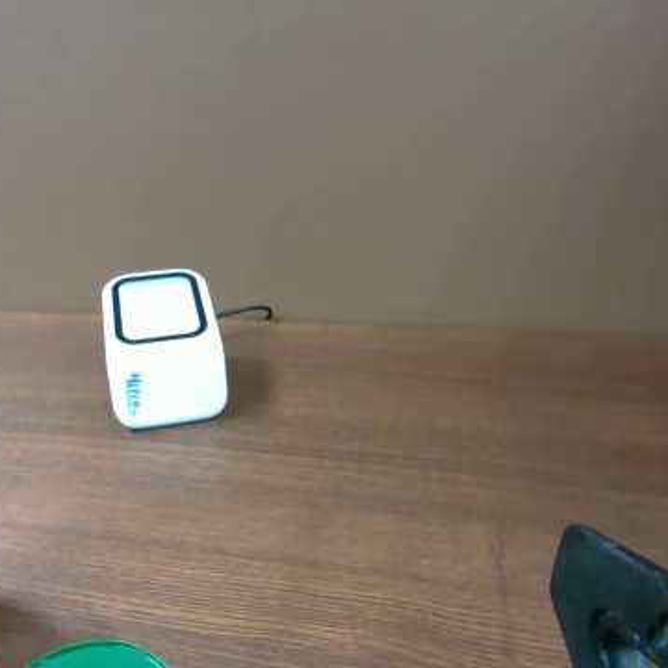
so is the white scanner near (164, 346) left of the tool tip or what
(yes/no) yes
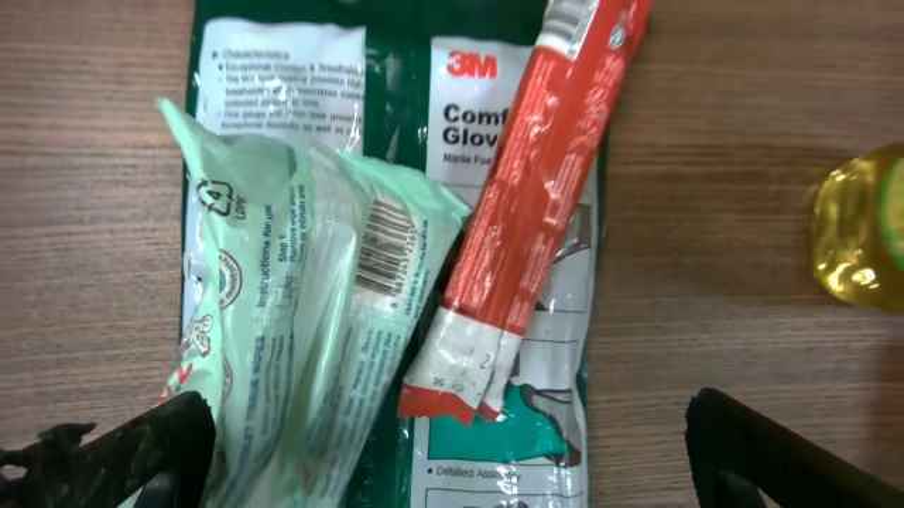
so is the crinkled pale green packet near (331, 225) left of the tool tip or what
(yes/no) yes
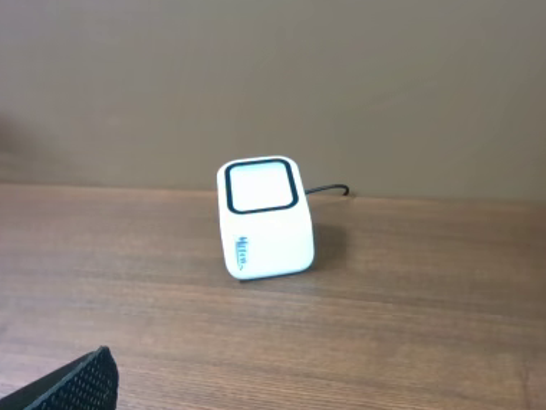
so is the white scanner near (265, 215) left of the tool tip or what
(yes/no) yes
